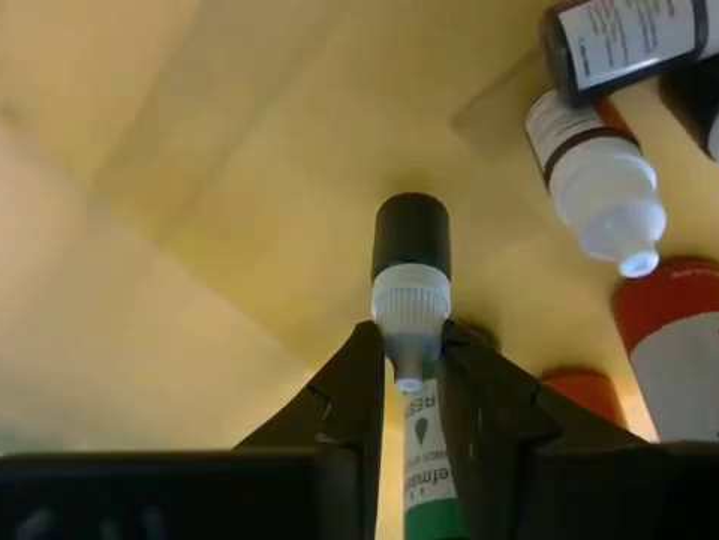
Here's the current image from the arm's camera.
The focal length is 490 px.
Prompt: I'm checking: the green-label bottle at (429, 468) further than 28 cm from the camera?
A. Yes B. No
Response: B

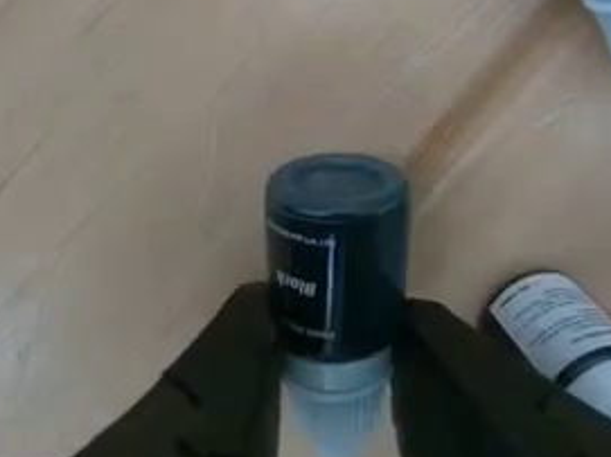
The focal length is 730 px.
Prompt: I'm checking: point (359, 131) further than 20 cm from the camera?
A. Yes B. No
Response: B

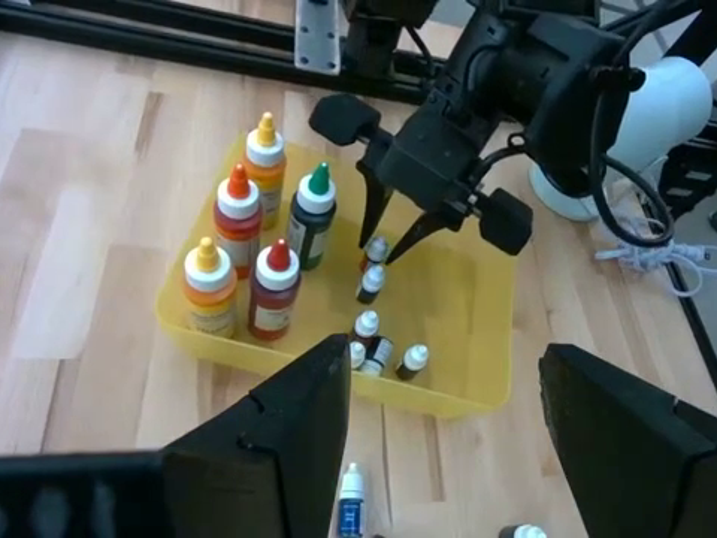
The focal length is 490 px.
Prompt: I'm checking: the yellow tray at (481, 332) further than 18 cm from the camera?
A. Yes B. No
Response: A

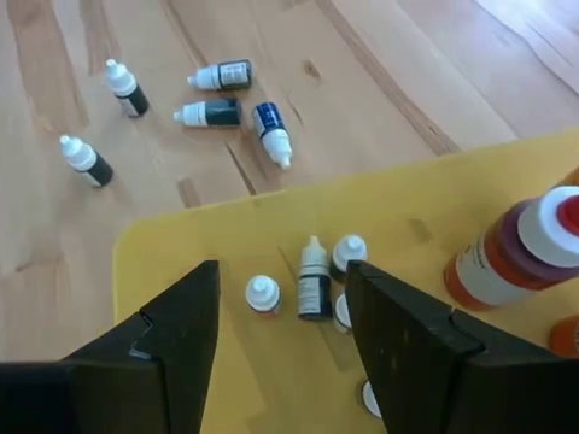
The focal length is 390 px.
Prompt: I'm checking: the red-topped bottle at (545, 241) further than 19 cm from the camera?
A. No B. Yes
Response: A

